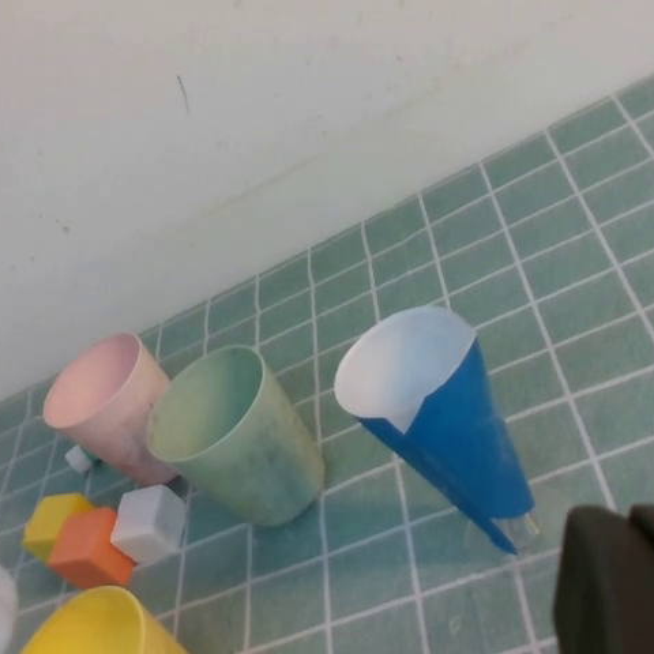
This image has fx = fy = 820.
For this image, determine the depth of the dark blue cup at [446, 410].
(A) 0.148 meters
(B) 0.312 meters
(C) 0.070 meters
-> B
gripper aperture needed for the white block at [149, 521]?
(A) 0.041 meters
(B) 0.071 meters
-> A
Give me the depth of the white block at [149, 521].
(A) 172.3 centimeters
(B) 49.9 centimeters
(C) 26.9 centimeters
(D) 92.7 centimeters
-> B
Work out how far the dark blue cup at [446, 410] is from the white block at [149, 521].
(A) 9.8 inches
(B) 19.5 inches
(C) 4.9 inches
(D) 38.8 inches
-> A
